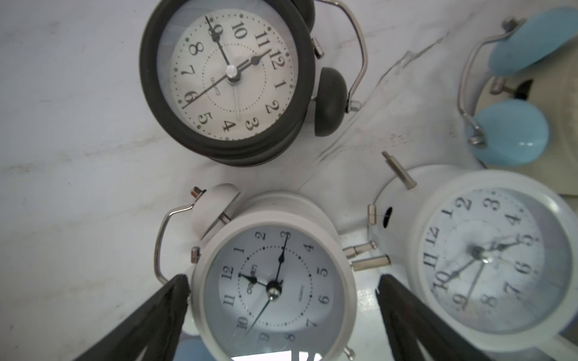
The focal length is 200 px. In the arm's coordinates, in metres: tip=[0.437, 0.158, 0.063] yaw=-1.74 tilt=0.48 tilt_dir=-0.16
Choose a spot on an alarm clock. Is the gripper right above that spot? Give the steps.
Alarm clock: pixel (227, 62)
Where the gripper would land: (283, 283)
Error right in the picture ≈ -0.027 m
Error up in the picture ≈ 0.100 m
Picture right, in the arm's axes = (cos(yaw), sin(yaw)) = (cos(-1.74), sin(-1.74)) = (-0.168, -0.986)
Picture up, in the arm's axes = (-sin(yaw), cos(yaw)) = (0.986, -0.168)
Move = error right × picture right + error up × picture up = -0.027 × (-0.168, -0.986) + 0.100 × (0.986, -0.168) = (0.103, 0.010) m
New position = tip + move = (0.437, 0.158) + (0.103, 0.010) = (0.540, 0.168) m
Length of the move = √(0.103² + 0.010²) = 0.103 m
Lined up (within 0.02 m)? 0.103 ≥ 0.02, so no
